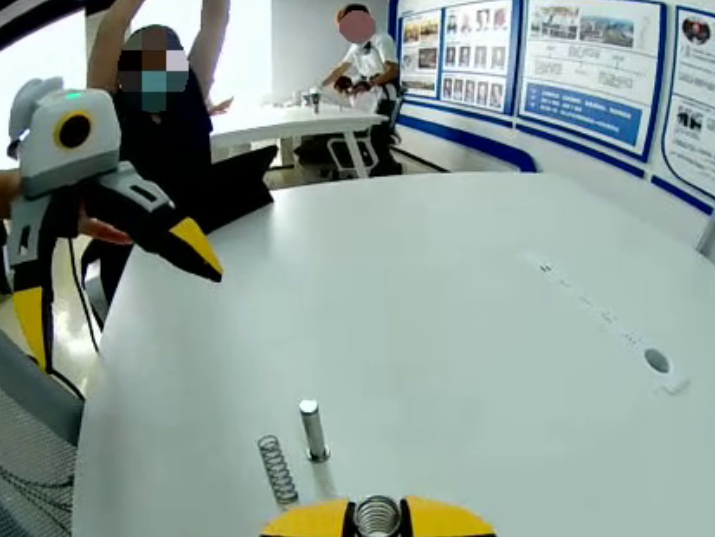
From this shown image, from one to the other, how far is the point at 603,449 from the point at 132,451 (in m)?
0.39

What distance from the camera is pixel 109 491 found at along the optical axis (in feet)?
0.65

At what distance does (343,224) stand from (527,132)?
8.328ft

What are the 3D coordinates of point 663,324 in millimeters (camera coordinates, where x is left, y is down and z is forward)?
(-419, 58, 368)

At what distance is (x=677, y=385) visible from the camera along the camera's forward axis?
27.3 cm

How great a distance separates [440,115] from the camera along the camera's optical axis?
358.4cm

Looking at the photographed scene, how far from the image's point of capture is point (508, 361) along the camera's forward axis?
0.32 meters

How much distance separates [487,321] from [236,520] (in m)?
0.31

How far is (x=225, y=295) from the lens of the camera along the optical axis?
430 millimetres

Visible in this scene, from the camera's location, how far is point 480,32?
2662 millimetres

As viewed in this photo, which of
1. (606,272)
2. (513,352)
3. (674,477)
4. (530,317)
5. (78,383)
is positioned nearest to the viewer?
(674,477)

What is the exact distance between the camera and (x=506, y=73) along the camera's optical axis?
8.357ft

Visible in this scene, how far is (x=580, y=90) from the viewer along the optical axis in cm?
191.7

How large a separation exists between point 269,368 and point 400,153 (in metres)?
4.54

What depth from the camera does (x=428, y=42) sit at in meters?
3.44

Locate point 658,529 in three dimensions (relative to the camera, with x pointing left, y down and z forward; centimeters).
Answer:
(-22.7, 18.4, 14.8)

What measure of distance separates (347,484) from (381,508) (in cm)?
13.6

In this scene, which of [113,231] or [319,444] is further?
[113,231]

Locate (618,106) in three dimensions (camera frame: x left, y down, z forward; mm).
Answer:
(-1552, -1085, 1671)

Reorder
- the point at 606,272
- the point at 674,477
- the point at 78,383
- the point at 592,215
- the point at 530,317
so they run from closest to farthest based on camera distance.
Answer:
the point at 674,477
the point at 530,317
the point at 606,272
the point at 592,215
the point at 78,383

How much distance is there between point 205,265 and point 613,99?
2473 millimetres

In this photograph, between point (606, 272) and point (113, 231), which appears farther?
point (606, 272)
